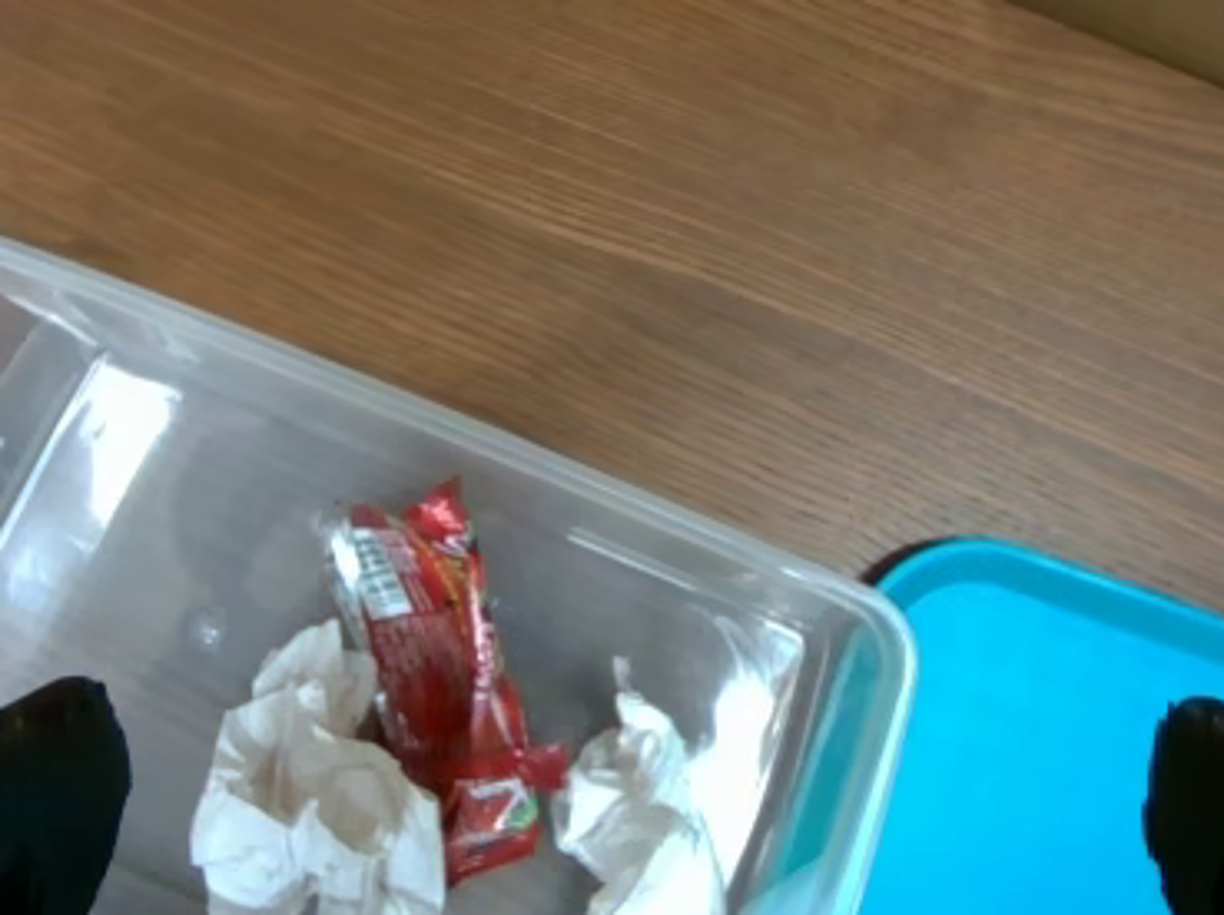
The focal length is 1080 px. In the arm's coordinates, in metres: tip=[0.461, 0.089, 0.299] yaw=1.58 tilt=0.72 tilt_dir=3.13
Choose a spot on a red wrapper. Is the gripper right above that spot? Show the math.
Red wrapper: pixel (412, 588)
Where the gripper would land: (615, 669)
Error right in the image ≈ -0.068 m
Error up in the image ≈ 0.027 m
Image right, in the arm's axes = (cos(yaw), sin(yaw)) = (cos(1.58), sin(1.58)) = (-0.009, 1.000)
Image up, in the arm's axes = (-sin(yaw), cos(yaw)) = (-1.000, -0.009)
Move = error right · image right + error up · image up = -0.068 · (-0.009, 1.000) + 0.027 · (-1.000, -0.009) = (-0.026, -0.068) m
New position = tip + move = (0.461, 0.089) + (-0.026, -0.068) = (0.435, 0.021) m
Distance to move = √((-0.026)² + (-0.068)²) = 0.073 m
Lined up (within 0.02 m)? 0.073 ≥ 0.02, so no
